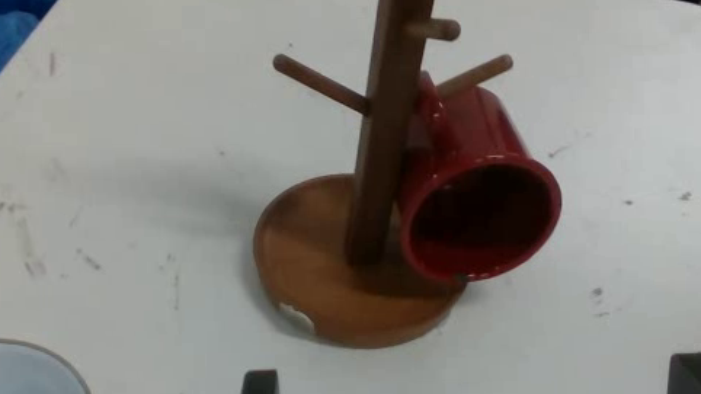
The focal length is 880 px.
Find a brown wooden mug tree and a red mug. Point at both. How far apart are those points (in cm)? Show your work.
Brown wooden mug tree: pixel (332, 269), depth ≈ 58.7 cm
Red mug: pixel (477, 204), depth ≈ 59.1 cm
Offset in the image plane ≈ 10.7 cm
Depth offset = 59.1 − 58.7 = 0.4 cm
Distance = √(offset in the image plane² + depth offset²) = √(10.7² + 0.4²) = 10.7 cm
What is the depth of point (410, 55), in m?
0.466
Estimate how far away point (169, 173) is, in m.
0.655
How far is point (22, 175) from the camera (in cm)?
64.2
